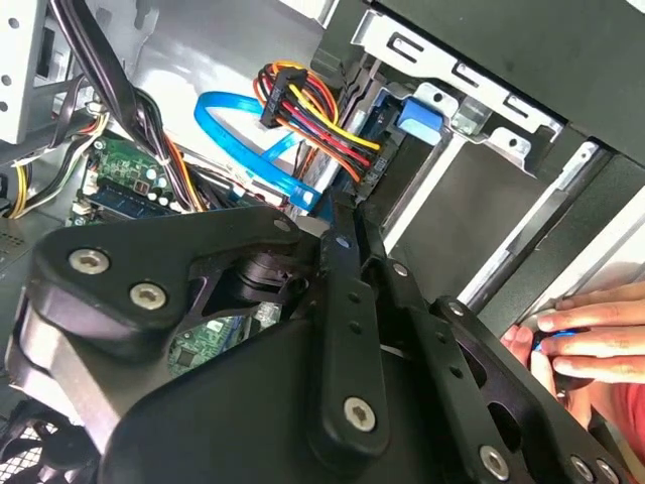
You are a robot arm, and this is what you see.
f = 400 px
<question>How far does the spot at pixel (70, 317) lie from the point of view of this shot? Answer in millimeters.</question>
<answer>It's 64 mm away.</answer>
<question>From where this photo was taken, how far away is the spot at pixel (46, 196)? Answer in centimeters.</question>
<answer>Depth: 30.9 cm.</answer>
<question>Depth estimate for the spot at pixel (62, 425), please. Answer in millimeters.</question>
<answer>336 mm from the camera.</answer>
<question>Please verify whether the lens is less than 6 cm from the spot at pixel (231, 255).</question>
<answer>No</answer>
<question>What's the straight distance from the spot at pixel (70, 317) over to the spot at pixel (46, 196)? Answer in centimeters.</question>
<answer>~30.3 cm</answer>
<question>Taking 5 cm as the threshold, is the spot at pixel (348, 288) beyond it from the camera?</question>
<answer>Yes</answer>
